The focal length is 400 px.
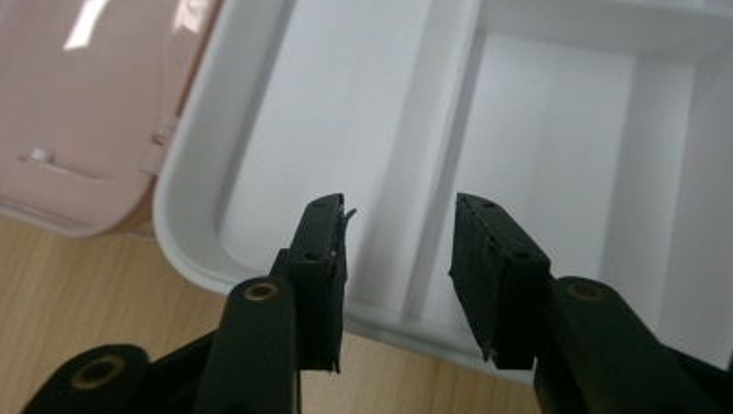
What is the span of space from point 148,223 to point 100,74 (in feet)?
0.270

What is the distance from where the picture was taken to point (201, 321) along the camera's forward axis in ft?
0.791

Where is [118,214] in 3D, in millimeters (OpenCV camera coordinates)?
(-84, 2, 134)

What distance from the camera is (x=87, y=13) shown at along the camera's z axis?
0.185 meters

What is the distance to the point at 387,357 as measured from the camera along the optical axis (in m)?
0.226

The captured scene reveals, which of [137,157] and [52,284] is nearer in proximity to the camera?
[137,157]

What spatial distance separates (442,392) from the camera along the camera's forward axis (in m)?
0.220

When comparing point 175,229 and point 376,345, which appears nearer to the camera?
point 175,229

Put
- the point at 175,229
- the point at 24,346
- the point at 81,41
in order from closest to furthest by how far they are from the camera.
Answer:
1. the point at 175,229
2. the point at 81,41
3. the point at 24,346

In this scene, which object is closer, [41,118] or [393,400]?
[41,118]

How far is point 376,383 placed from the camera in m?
0.224

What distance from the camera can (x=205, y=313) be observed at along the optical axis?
0.793 feet

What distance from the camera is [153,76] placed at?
0.171 metres

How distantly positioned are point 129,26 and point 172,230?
12.0cm

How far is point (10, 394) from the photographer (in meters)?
0.245

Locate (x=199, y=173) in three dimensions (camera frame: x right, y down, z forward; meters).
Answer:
(-0.057, -0.011, 0.135)

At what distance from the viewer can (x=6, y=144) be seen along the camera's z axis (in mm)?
175

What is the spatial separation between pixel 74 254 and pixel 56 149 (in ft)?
0.388

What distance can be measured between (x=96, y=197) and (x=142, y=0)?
98 millimetres

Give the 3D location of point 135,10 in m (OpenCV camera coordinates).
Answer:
(-0.107, -0.091, 0.181)

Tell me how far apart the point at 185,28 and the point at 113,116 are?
4.9 centimetres

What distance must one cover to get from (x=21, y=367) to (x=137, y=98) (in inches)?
8.09

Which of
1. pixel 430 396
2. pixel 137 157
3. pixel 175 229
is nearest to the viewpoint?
pixel 175 229
